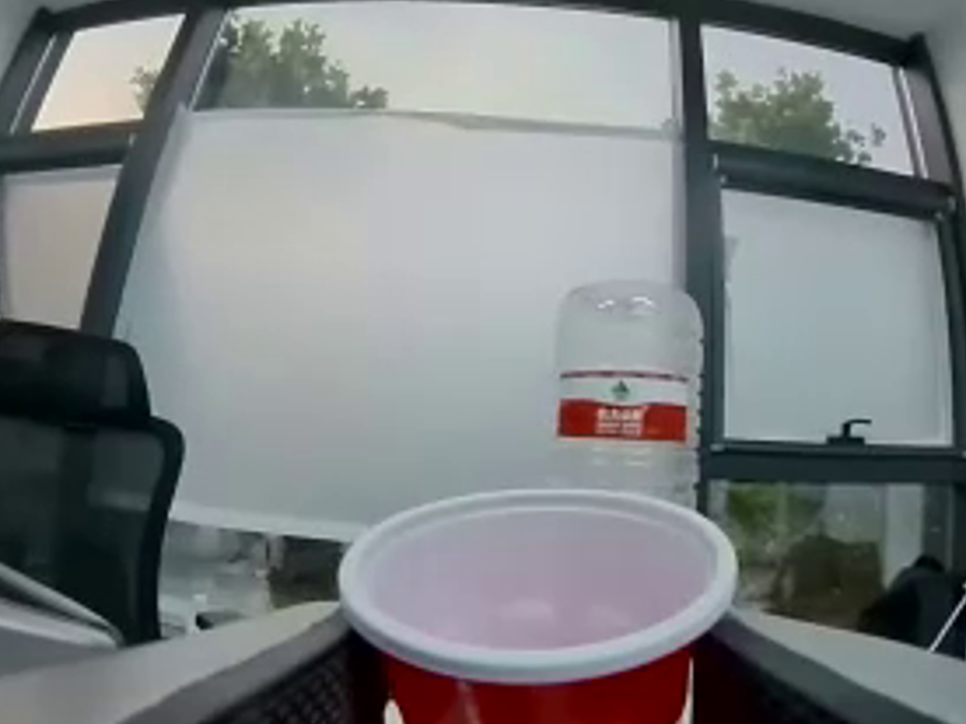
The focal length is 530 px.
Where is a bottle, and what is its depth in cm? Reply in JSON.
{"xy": [631, 344], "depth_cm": 75.7}
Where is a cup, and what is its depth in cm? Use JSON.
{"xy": [502, 697], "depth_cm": 7.2}
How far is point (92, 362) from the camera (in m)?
0.803
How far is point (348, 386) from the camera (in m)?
1.314
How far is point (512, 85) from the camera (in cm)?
146.9
